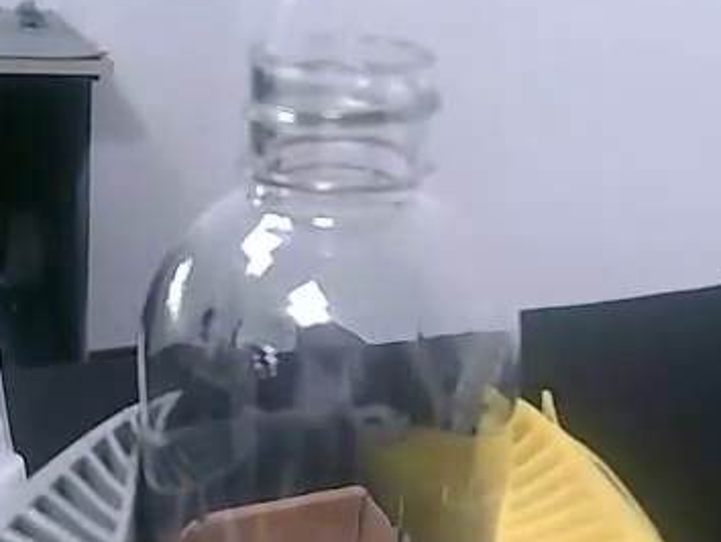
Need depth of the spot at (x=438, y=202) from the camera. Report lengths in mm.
1254 millimetres.
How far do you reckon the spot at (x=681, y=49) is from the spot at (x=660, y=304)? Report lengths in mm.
312 millimetres.
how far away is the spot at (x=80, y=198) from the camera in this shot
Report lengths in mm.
1785 millimetres.
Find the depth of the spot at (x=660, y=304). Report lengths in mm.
738 millimetres.
